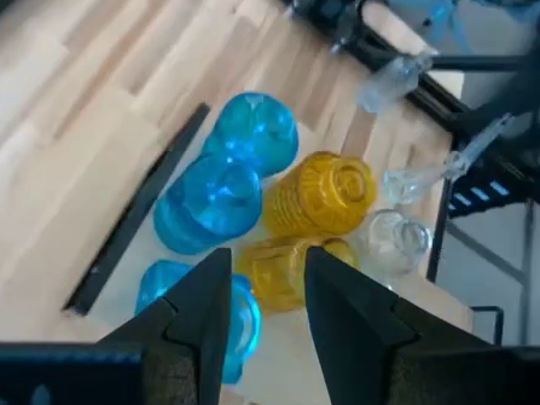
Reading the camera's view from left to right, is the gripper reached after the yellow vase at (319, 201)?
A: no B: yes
A: no

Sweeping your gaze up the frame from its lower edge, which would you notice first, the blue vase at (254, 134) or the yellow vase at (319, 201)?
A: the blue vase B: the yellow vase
B: the yellow vase

